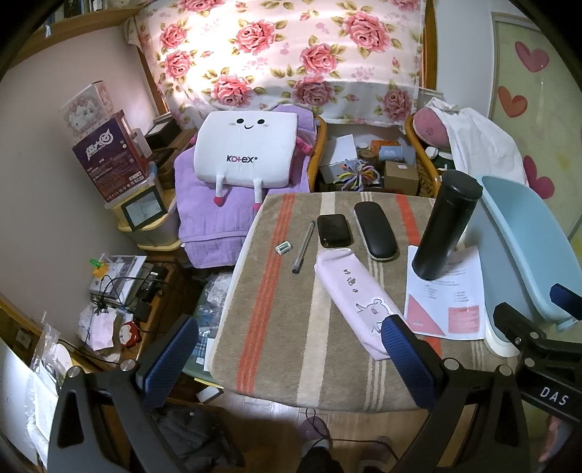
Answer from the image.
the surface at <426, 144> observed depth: 696 millimetres
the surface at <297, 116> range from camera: 688 millimetres
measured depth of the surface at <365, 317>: 311 millimetres
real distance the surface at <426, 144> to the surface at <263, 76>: 771 millimetres
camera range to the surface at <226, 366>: 317 millimetres
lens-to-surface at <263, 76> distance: 799 millimetres
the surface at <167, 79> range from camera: 778 millimetres
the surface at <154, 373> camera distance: 63 millimetres
